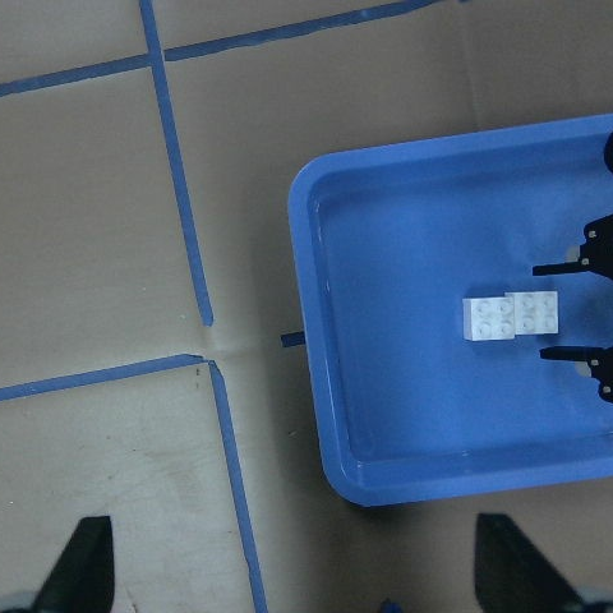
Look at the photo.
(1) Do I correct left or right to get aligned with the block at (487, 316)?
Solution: right
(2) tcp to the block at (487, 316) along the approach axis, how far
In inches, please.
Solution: about 11.5in
